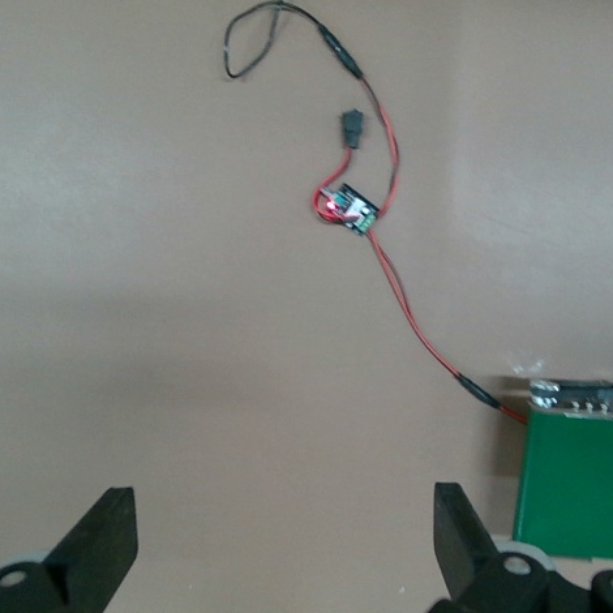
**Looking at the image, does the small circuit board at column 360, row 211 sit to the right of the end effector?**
yep

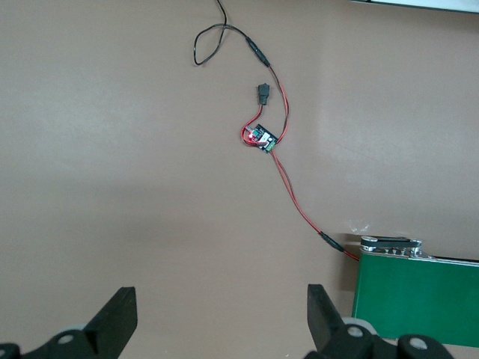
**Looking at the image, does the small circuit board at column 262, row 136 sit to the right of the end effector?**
yep

